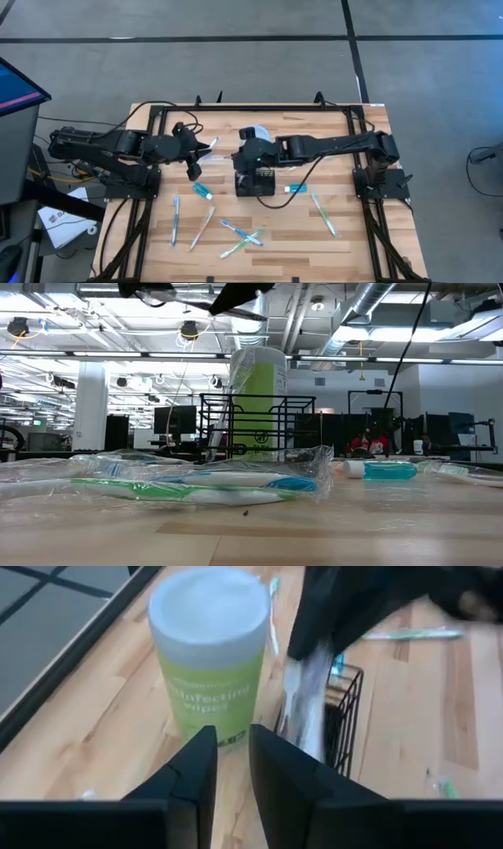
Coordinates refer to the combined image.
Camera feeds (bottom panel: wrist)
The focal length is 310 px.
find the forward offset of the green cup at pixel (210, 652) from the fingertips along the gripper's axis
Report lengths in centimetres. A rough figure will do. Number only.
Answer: 14
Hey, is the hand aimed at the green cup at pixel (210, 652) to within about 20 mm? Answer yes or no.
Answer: Yes
